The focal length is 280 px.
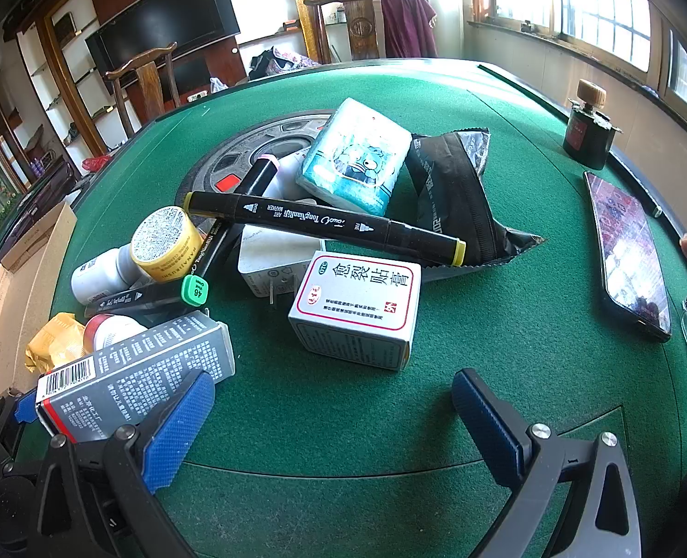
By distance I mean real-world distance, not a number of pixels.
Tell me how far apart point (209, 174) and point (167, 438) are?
0.849 ft

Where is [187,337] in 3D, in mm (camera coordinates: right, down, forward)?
(-65, 24, 104)

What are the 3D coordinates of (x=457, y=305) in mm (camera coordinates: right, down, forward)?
(57, 13, 135)

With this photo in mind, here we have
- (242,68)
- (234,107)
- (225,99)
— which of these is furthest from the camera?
(242,68)

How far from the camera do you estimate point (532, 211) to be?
16.9 centimetres

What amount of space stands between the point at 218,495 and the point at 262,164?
18.1 centimetres

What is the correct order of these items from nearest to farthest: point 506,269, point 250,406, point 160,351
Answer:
1. point 160,351
2. point 250,406
3. point 506,269

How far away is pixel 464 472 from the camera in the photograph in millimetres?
88

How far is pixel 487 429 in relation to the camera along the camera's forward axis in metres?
0.076

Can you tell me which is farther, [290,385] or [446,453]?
[290,385]

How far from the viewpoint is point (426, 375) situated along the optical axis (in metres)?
0.117

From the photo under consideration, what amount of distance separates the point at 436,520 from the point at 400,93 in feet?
1.443

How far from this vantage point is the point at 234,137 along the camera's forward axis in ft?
0.999

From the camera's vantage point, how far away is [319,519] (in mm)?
84

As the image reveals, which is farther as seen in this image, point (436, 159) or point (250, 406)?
point (436, 159)

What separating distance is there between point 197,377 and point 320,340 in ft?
0.175

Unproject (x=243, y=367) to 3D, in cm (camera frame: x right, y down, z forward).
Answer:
(-4.9, 4.4, 13.0)

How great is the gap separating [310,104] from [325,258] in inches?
12.87

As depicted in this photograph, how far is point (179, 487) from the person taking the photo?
0.092m

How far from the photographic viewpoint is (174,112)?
0.513m

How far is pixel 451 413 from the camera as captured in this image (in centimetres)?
10.5

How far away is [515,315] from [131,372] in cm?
17.8

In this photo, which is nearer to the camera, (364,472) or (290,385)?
(364,472)
